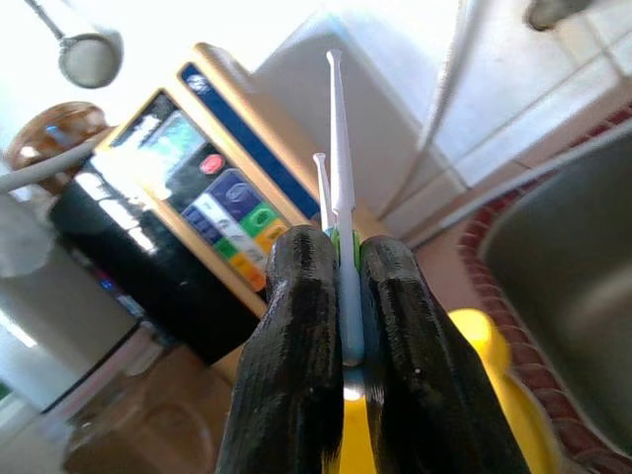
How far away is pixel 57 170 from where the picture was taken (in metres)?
0.357

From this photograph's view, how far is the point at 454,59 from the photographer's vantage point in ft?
1.449

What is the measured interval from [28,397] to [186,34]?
427 mm

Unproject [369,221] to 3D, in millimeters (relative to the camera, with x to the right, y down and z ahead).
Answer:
(56, -17, 424)

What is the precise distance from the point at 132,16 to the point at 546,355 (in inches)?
22.06

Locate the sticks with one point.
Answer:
(335,148)

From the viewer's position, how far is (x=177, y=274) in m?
0.388

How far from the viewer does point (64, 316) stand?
35.9 centimetres

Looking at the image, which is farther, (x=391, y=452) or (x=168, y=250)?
(x=168, y=250)

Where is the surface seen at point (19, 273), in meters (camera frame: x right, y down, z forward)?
(-0.264, 0.031, 0.354)

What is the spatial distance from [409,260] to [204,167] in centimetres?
29.6

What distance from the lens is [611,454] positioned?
0.170 meters

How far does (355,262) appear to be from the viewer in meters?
0.097

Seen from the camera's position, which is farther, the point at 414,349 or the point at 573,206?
the point at 573,206

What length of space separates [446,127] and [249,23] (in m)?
0.266

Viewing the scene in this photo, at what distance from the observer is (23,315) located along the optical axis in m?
0.337

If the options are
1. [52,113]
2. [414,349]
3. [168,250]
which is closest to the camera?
[414,349]

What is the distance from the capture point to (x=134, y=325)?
0.408 metres
